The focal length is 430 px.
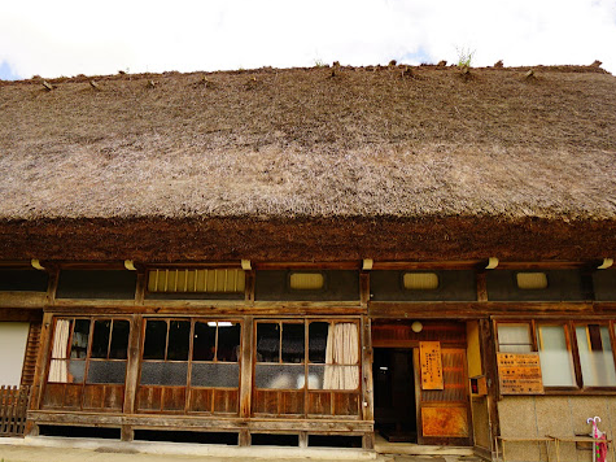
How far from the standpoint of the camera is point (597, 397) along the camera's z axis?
17.9 feet

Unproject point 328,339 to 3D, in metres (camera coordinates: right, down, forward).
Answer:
(0.26, 1.45, 5.72)

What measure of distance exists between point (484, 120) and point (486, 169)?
64.3 inches

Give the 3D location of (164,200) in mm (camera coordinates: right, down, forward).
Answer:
(-1670, -347, 4895)

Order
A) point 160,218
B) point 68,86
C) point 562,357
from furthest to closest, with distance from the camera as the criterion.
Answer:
1. point 68,86
2. point 562,357
3. point 160,218

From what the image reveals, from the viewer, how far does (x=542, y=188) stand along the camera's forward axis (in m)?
5.02

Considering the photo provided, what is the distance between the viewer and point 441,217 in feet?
15.2

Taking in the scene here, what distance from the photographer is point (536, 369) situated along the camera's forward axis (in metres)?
5.53

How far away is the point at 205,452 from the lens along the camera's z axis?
17.4ft

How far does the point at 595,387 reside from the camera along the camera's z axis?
18.0 feet

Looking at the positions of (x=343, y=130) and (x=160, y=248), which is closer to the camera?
(x=160, y=248)

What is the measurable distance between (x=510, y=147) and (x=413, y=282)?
2190mm

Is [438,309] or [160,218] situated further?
[438,309]

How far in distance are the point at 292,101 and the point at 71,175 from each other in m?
3.69

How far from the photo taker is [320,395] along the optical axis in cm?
552

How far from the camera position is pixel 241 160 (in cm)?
572

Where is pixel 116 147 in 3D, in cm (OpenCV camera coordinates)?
(-287, -124, 632)

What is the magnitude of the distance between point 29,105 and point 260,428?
7.26 m

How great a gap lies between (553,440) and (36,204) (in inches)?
266

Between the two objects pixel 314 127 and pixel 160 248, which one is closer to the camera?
pixel 160 248

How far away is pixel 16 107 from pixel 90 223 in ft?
16.2

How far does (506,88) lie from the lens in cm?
779

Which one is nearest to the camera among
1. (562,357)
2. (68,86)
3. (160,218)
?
(160,218)
